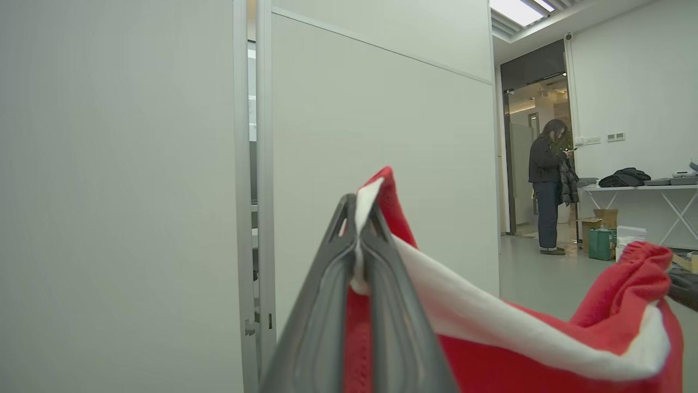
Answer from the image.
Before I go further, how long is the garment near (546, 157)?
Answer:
Approx. 49 cm.
